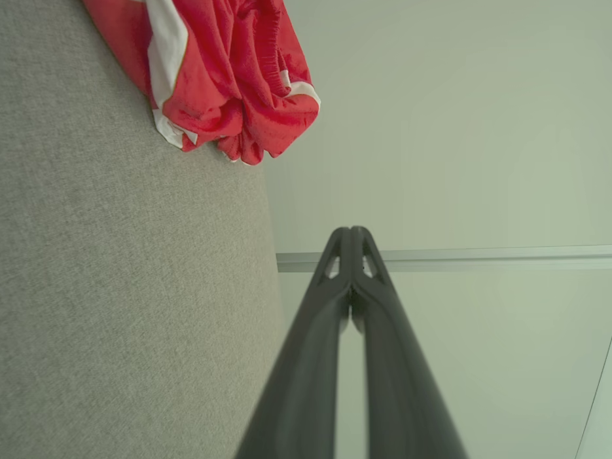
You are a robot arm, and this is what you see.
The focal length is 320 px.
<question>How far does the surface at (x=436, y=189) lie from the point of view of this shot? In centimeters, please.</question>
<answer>75.6 centimeters</answer>
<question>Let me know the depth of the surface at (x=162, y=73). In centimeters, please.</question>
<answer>18.6 centimeters</answer>
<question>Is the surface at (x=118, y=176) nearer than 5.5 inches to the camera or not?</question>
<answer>no</answer>
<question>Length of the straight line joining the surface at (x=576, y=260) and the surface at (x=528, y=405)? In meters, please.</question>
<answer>0.524 meters</answer>
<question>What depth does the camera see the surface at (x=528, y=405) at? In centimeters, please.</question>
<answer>95.2 centimeters</answer>
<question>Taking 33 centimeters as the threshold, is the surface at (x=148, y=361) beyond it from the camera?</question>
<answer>no</answer>
